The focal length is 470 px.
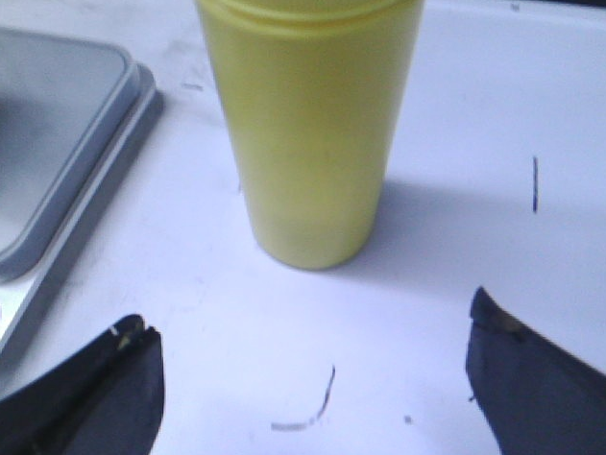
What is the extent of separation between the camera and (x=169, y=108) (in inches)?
11.38

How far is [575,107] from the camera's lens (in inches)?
11.12

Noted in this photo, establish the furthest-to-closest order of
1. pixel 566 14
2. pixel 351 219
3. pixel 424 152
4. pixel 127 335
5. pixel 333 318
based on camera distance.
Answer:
pixel 566 14
pixel 424 152
pixel 333 318
pixel 351 219
pixel 127 335

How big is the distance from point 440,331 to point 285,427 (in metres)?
0.080

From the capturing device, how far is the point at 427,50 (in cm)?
31.1

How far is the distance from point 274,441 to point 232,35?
158mm

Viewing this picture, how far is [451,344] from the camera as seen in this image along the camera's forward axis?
21.5 centimetres

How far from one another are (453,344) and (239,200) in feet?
0.419

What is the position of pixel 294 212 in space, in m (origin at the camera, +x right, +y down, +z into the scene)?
(-0.003, -0.006, 0.182)

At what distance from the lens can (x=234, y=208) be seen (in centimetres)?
25.1

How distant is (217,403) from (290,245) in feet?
0.242

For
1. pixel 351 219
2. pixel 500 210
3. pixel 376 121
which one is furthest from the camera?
pixel 500 210

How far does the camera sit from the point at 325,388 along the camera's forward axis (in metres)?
0.206

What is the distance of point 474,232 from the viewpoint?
0.243 metres

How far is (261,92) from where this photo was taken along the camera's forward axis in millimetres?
123

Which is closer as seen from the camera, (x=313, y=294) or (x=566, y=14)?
(x=313, y=294)

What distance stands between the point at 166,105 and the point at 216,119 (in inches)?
1.35

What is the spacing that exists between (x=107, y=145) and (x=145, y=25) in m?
0.132

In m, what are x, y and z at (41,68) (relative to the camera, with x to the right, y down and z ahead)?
(-0.141, -0.086, 0.255)

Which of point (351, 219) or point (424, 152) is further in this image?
point (424, 152)

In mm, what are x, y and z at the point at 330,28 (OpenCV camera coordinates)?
(6, -44, 105)

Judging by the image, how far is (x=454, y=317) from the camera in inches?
8.69

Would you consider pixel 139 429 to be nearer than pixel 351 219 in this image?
Yes
